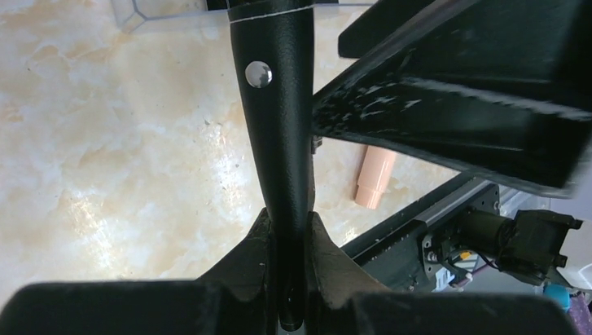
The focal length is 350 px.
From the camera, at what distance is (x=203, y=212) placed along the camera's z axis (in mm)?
296

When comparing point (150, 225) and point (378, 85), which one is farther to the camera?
point (150, 225)

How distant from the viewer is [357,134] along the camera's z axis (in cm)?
12.0

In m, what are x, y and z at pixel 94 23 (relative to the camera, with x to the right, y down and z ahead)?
(-0.133, -0.095, 0.231)

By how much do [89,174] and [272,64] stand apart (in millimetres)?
211

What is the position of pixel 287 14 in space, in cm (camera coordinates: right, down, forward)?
(-0.2, -3.6, 8.2)

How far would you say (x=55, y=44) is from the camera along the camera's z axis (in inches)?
8.68

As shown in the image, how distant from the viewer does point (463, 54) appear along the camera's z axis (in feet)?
0.319

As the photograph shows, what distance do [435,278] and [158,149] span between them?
1.424ft

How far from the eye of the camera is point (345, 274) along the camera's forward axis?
0.265 ft

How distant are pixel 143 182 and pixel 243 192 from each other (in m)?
0.086

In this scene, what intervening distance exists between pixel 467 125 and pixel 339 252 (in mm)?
55

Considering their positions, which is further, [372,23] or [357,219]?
[357,219]

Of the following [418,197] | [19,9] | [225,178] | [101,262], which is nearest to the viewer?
[19,9]

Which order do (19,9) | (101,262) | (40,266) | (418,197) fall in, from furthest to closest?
(418,197), (101,262), (40,266), (19,9)

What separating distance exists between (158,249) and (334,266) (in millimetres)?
231

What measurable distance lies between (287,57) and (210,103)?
0.211 m

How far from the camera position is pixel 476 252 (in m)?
0.497

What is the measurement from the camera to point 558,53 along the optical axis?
0.091 m

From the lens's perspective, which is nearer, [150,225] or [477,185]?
[150,225]

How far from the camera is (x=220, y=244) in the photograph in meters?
0.310

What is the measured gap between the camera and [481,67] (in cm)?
9.7

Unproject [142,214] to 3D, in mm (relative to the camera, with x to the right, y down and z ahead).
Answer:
(-118, 36, 268)
